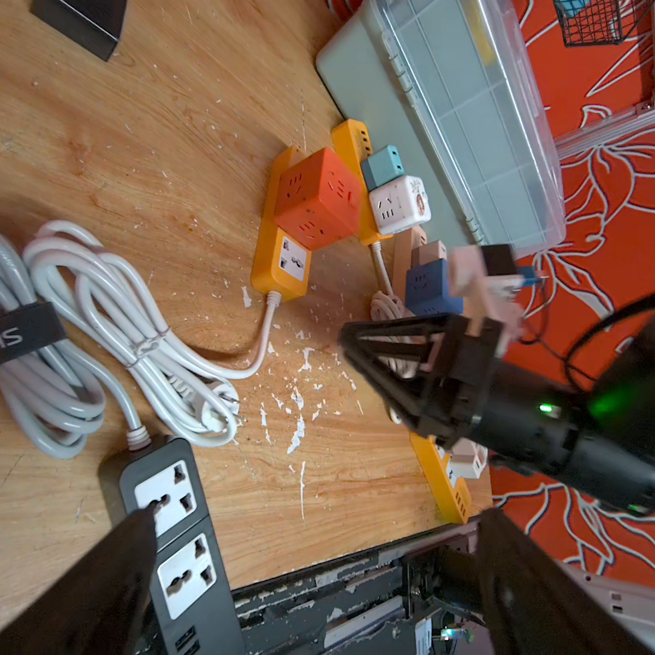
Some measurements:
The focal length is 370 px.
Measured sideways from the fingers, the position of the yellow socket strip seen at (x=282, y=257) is 1.1 inches left.
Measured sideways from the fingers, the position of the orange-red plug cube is 0.4 inches right.
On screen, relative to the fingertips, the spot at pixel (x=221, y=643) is lower.
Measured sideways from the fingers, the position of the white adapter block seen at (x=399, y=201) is 4.3 inches right.
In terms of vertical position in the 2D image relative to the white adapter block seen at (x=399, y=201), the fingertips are further down.
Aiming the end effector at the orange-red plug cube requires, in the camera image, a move up.
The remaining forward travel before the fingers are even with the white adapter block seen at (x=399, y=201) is 16.0 inches.
